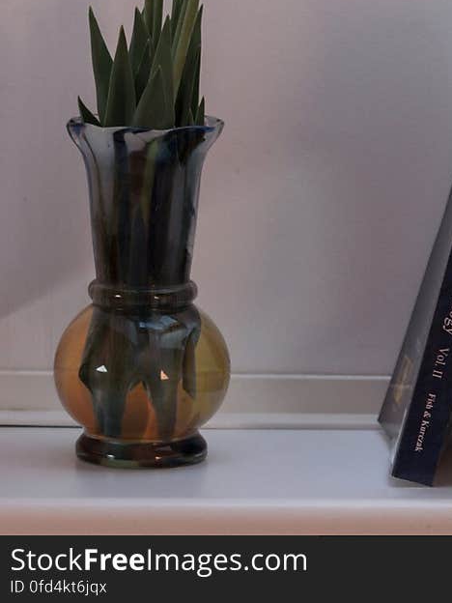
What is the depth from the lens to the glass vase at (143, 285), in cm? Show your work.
Edges: (146, 130), (141, 469)
Physical size across the view ≈ 17.2 cm
Size in pixels = √((146 - 141)² + (469 - 130)²) = 339 px
Focal length ≈ 2940 px
Distance = focal length × physical size / size in pixels = 2940 × 17.2 / 339 = 149.2 cm
